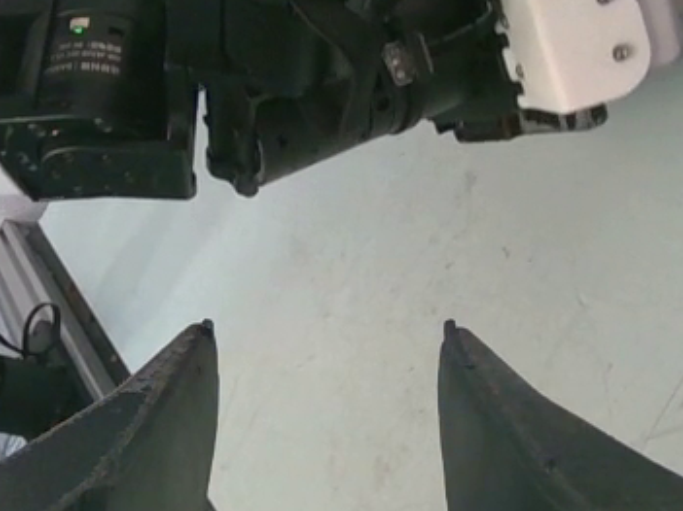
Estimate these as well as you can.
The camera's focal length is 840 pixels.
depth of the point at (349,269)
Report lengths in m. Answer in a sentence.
The distance from the camera to the point at (349,269) is 0.536 m.
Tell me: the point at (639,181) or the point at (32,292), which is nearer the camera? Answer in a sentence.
Of the point at (639,181) and the point at (32,292), nearest the camera position is the point at (639,181).
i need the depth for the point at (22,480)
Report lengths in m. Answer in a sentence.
The distance from the camera to the point at (22,480) is 0.080 m.
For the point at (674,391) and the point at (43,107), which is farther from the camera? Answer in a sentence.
Of the point at (674,391) and the point at (43,107), the more remote from the camera is the point at (674,391).
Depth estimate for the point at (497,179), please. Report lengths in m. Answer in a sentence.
The estimated depth of the point at (497,179) from the camera is 0.476 m.
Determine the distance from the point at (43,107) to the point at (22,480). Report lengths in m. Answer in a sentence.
Taking depth into account, the point at (43,107) and the point at (22,480) are 0.226 m apart.
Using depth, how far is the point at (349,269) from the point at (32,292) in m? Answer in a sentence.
The distance separating the point at (349,269) and the point at (32,292) is roughly 0.436 m.
